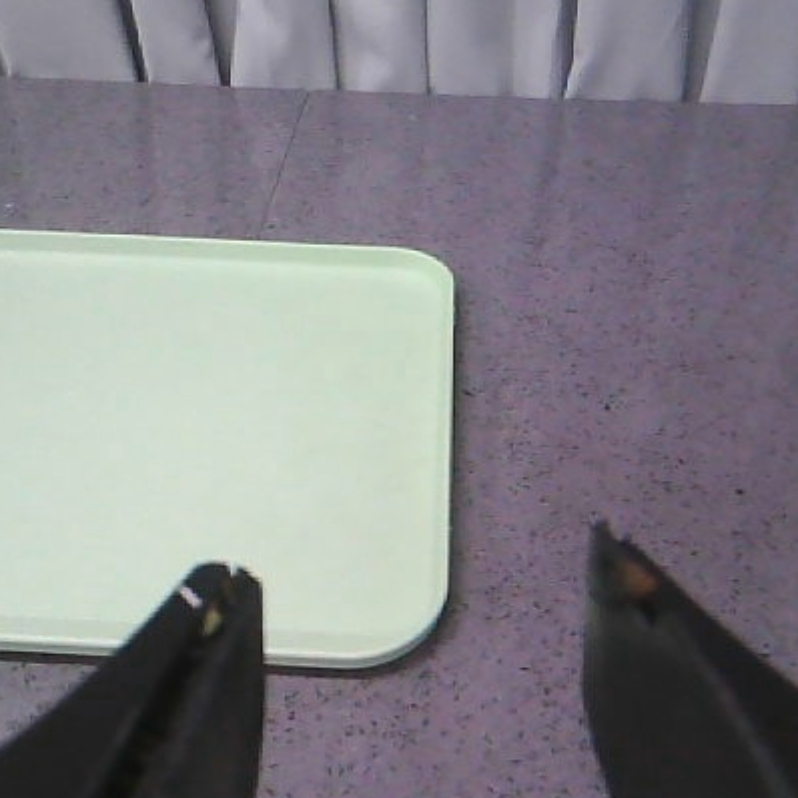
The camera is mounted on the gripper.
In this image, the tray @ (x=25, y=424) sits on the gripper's left.
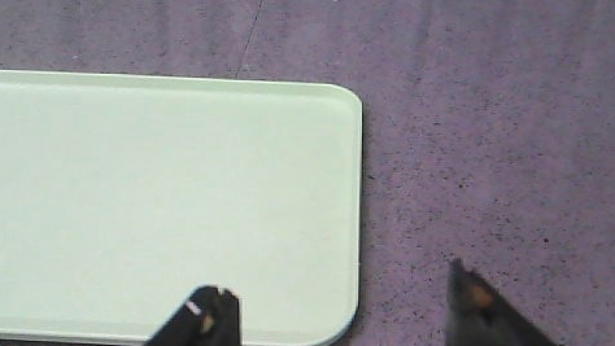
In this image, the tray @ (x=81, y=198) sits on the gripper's left.
